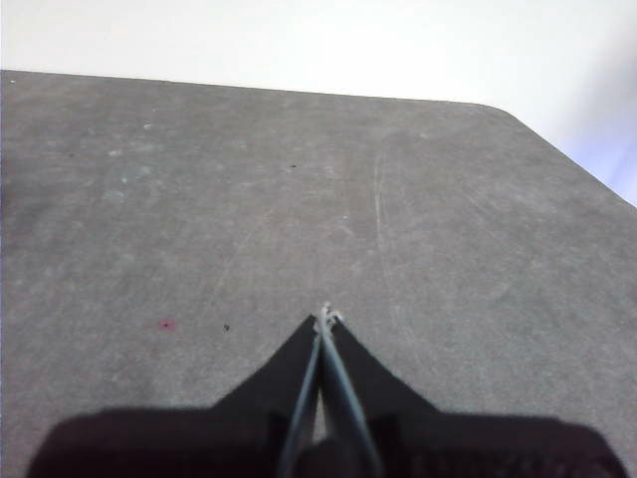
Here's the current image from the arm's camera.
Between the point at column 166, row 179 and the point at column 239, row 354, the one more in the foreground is the point at column 239, row 354.
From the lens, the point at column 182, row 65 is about 27.3 in away.
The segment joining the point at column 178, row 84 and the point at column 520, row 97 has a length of 22.3 in.
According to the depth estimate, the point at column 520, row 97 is 30.3 in from the camera.
